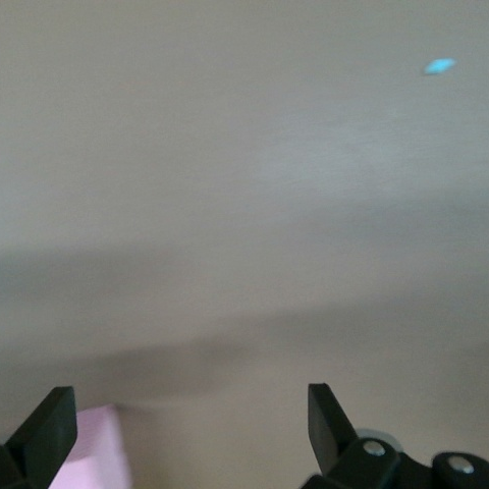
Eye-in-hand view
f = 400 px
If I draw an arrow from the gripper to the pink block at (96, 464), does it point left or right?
left
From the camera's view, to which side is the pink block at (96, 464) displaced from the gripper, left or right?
left
